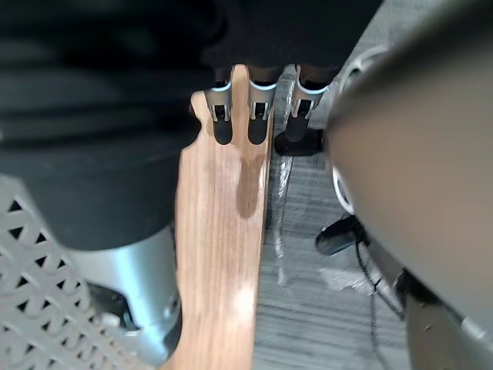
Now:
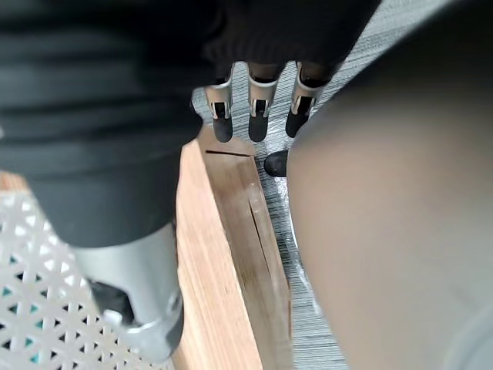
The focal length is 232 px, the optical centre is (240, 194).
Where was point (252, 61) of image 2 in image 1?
on the gripper
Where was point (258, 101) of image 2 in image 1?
on the gripper
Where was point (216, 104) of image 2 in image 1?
on the gripper
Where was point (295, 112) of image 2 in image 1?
on the gripper
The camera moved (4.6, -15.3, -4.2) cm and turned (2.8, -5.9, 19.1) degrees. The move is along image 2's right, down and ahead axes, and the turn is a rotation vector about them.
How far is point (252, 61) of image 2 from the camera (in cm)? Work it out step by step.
Same point in image 1: it moves with the camera, so can't triangulate
Depth ≈ 6.9 cm
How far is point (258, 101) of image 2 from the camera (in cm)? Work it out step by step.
Same point in image 1: it moves with the camera, so can't triangulate
Depth ≈ 14.5 cm
